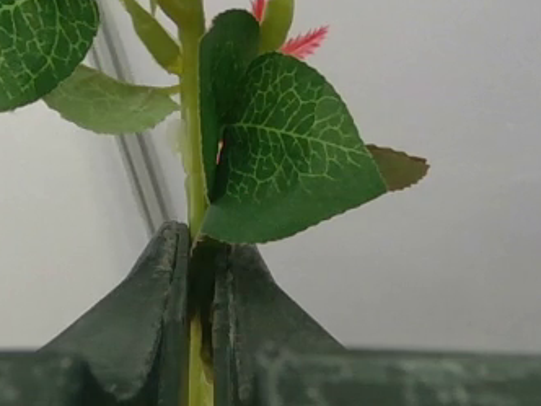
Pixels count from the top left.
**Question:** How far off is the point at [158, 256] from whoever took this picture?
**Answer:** 12.0 cm.

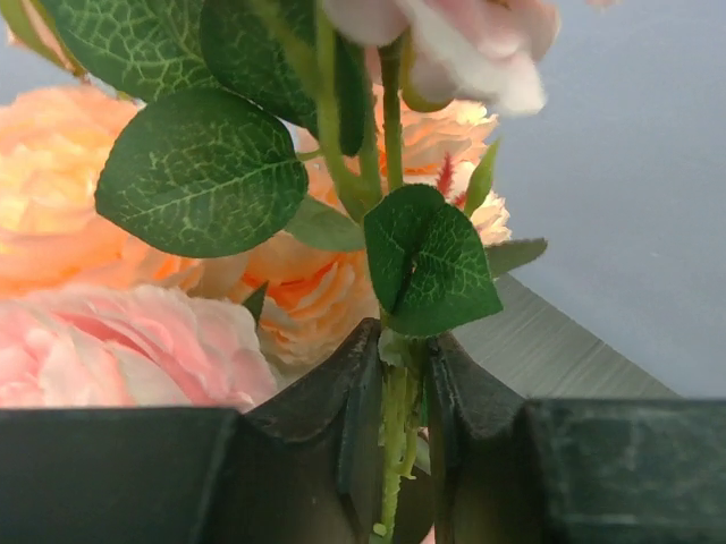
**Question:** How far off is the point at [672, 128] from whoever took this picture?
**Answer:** 45.7 cm.

